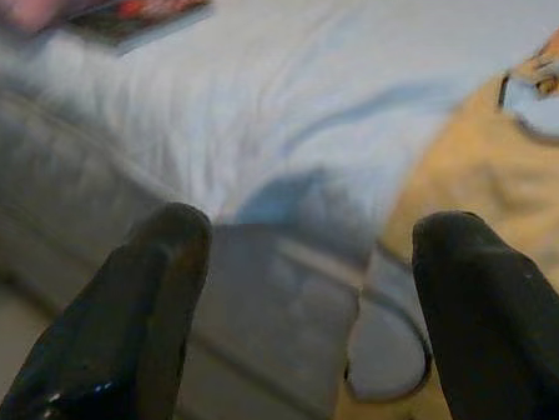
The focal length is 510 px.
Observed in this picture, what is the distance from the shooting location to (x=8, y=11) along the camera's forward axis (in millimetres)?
669

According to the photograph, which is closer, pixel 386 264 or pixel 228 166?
pixel 386 264

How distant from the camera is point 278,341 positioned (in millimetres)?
528

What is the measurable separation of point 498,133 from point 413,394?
0.228 m

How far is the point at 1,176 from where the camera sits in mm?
853

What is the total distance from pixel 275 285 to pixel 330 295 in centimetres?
6.2

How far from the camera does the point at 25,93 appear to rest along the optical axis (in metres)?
0.679

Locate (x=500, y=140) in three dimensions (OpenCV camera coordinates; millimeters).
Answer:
(182, -57, 420)

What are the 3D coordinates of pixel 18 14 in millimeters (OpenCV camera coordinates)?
(-356, -265, 667)

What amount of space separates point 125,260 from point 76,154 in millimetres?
627

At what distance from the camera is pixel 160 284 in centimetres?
7.0

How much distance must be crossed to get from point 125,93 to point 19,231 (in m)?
0.484

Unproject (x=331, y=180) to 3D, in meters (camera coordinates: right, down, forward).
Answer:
(0.045, -0.025, 0.443)

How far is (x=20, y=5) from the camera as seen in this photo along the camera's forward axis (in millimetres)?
667

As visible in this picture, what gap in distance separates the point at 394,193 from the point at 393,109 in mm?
121

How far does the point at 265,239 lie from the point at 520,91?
29.8 centimetres

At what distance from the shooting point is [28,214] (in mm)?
851

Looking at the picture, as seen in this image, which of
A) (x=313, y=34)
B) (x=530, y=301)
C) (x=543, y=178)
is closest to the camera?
(x=530, y=301)

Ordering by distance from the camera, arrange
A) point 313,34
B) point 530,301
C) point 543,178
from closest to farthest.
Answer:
point 530,301
point 543,178
point 313,34

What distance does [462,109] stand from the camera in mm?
484

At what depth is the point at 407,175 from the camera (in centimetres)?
42.8

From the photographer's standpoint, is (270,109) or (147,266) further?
(270,109)

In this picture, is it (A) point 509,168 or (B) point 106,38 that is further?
(B) point 106,38
